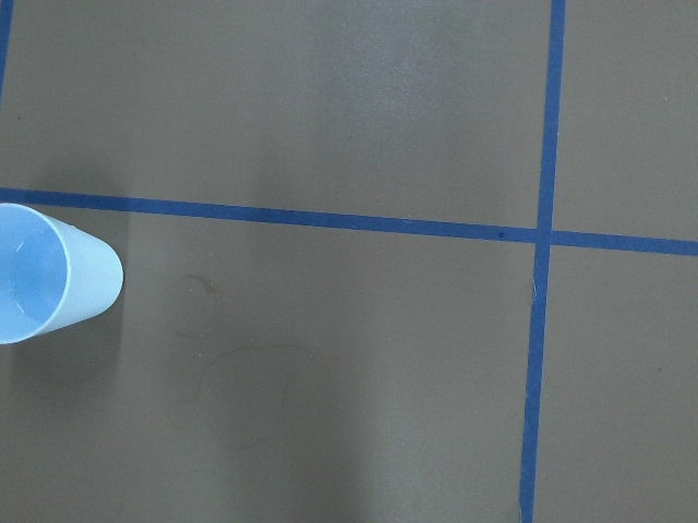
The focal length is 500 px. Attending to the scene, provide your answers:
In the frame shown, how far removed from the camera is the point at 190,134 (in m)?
0.370

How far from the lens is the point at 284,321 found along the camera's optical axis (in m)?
0.359

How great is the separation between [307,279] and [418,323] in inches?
3.34

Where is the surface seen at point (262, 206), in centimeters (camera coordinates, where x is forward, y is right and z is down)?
(36.5, -6.3, -3.9)

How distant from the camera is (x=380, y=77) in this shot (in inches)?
14.44

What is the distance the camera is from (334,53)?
0.369 metres

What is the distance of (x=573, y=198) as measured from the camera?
35.6 centimetres

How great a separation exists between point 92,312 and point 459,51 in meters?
0.315

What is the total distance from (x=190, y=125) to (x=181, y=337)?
15.5 cm

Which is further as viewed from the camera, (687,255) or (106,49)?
(106,49)

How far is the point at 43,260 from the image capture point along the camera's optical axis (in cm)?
35.1

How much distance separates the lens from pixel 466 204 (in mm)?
359

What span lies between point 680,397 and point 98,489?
0.413 metres

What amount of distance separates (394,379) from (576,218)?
172 mm

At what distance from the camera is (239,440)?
0.356 meters

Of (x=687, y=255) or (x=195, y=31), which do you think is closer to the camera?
(x=687, y=255)

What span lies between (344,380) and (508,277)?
13.7 centimetres

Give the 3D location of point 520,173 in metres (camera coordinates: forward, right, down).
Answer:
(0.358, 0.122, -0.061)

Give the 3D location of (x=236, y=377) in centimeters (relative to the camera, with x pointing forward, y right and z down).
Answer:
(35.8, -8.0, 8.4)

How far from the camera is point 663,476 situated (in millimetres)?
343
